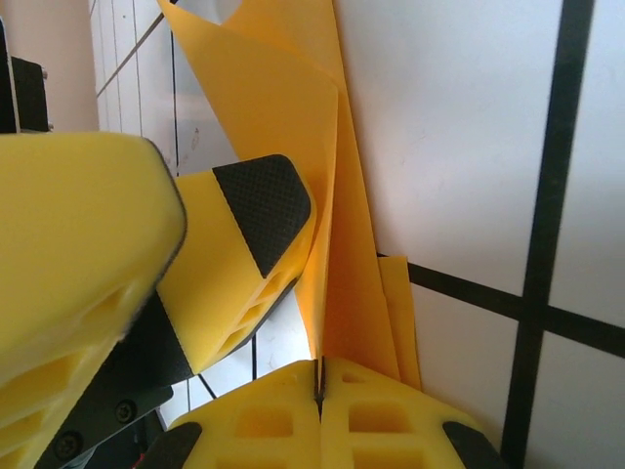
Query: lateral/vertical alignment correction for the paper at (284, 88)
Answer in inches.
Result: 0.4 inches to the left, then 2.4 inches up
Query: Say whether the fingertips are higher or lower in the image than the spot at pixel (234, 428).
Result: higher
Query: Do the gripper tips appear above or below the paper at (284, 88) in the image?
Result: below
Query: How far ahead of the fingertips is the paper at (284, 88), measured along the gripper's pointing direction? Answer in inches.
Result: roughly 1.7 inches
